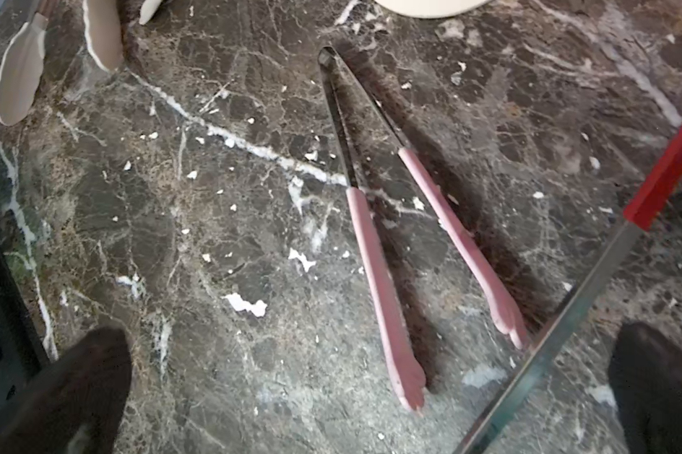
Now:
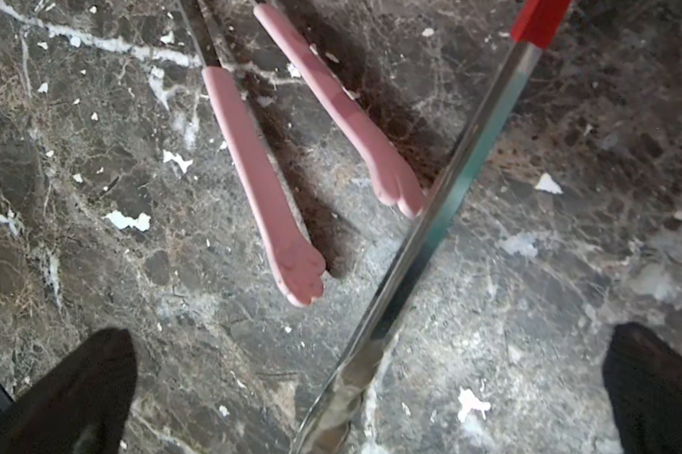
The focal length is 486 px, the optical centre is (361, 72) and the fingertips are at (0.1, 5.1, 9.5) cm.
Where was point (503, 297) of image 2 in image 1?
[590, 441]
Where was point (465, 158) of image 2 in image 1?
[572, 309]
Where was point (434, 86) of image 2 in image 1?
[540, 240]
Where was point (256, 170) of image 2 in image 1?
[381, 282]
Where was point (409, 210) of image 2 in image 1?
[520, 344]
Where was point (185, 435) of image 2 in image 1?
out of view
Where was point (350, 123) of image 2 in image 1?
[473, 257]
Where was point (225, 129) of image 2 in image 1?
[361, 241]
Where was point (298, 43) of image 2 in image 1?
[431, 183]
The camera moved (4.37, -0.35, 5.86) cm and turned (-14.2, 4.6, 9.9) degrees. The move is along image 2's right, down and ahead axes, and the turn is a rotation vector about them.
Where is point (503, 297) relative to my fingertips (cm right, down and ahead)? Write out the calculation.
Match in image 1: (590, 441)
Lens distortion: small, but non-square pixels can throw off triangulation
Estimated depth ~ 17.2 cm
Right of the camera ~ 5.0 cm
Down from the camera ~ 7.4 cm
From the fingertips = (right, down, depth) - fingertips = (5.0, 7.4, 17.2) - (0.1, 5.1, 9.5) = (4.9, 2.3, 7.7) cm
Between the fingers? no
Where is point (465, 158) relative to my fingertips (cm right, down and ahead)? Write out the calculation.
Match in image 1: (572, 309)
Lens distortion: small
Without the rotation = (572, 309) rotated by (14.2, -4.6, -9.9) degrees = (537, 138)
Parallax in x = 537 - 465 = 72 px
Pixels from centre = 537 - 361 = 176 px
Depth = (focal length * move right - pixels from centre * move ahead) / parallax = (486 * 4.37 - 176 * 5.86) / 72 = (2123.82 - 1031.36) / 72 = 1092.46 / 72 = 15.2 cm
Right of the camera ~ 3.2 cm
Down from the camera ~ 2.5 cm
From the fingertips = (right, down, depth) - fingertips = (3.2, 2.5, 15.2) - (0.1, 5.1, 9.5) = (3.1, -2.6, 5.7) cm
Between the fingers? no
